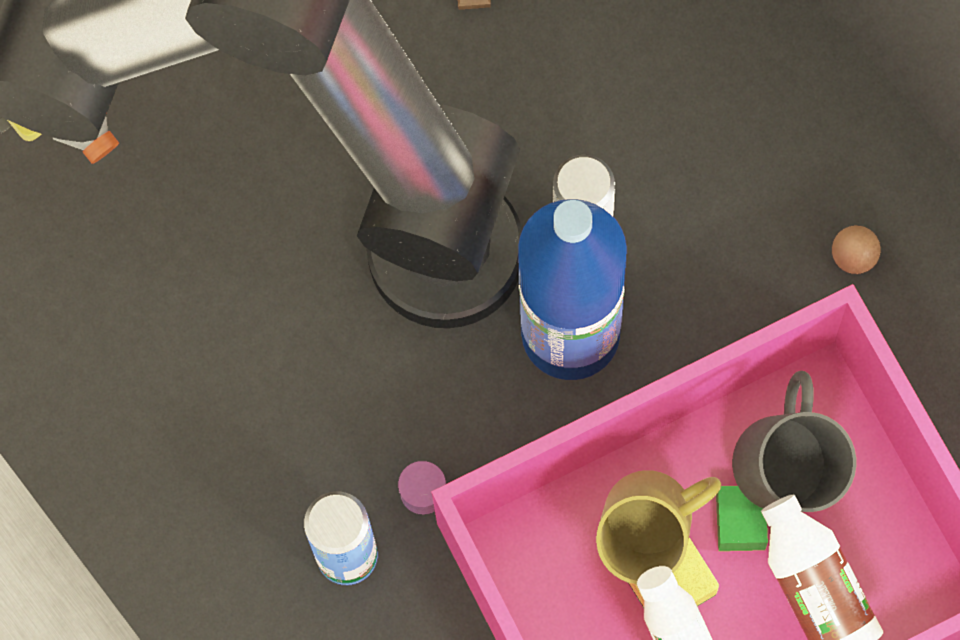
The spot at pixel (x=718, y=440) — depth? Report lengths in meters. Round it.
approximately 2.4 m
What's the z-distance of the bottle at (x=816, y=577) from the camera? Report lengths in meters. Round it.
approximately 2.3 m
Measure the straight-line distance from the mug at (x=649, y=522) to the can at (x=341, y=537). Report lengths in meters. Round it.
approximately 0.3 m
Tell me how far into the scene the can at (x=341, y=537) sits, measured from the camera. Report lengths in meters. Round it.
approximately 2.3 m
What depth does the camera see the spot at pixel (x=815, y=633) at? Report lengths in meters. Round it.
approximately 2.3 m
